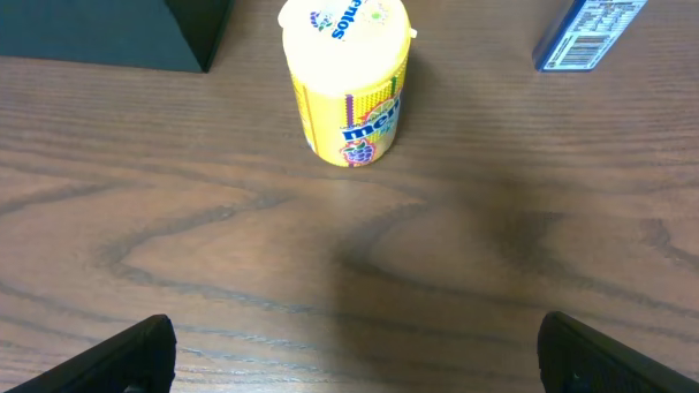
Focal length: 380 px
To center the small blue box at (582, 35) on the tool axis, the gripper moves 0.139m to the right and 0.072m up.
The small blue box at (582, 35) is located 0.234m from the end effector's fingertips.
